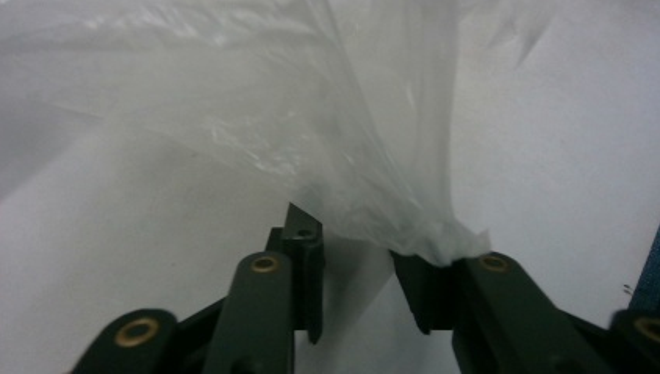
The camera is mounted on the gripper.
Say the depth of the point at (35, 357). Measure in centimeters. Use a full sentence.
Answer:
In camera coordinates, the point at (35, 357) has a depth of 9.7cm.
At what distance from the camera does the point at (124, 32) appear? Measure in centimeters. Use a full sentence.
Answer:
Looking through the camera, the point at (124, 32) is about 13.5cm away.
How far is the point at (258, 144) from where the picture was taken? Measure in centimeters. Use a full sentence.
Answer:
Seen from the camera, the point at (258, 144) lies at a depth of 11.2cm.
